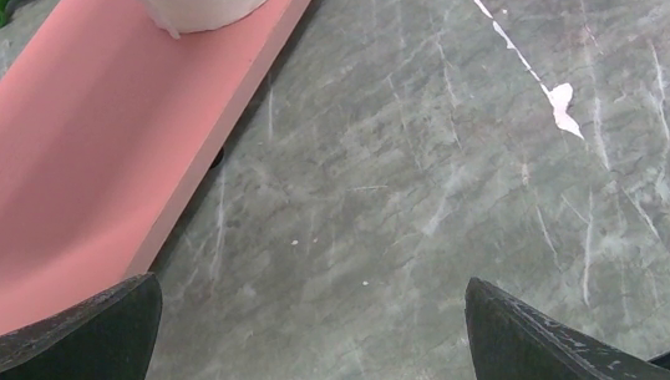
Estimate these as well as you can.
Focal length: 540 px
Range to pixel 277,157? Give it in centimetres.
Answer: 30.7
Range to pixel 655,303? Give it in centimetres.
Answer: 22.0
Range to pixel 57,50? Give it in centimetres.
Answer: 36.2
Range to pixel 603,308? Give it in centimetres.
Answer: 22.4
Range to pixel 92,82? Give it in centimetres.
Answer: 33.8
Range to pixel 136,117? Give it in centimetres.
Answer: 31.3
